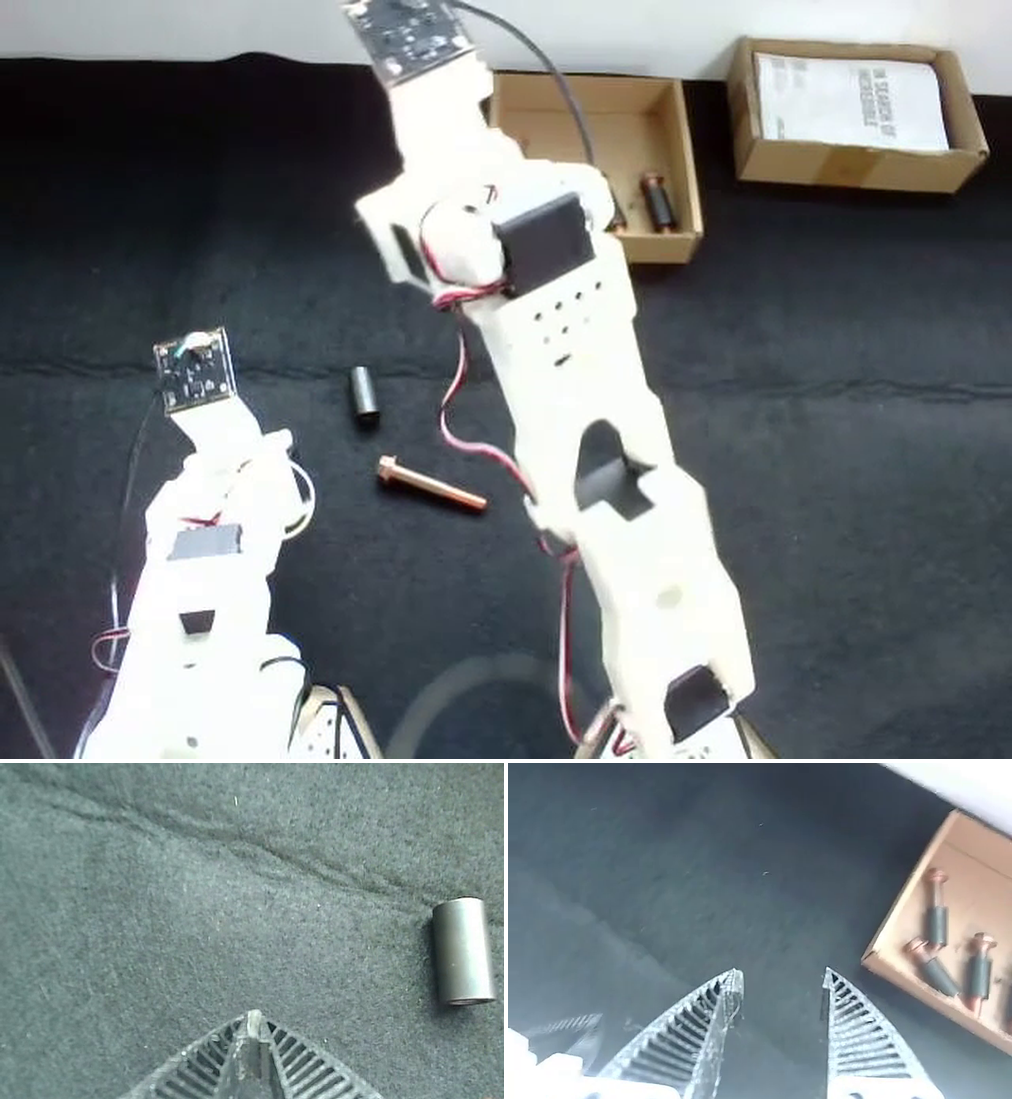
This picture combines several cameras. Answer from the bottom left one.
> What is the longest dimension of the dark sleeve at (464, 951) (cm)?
3.3
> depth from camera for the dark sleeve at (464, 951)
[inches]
5.3
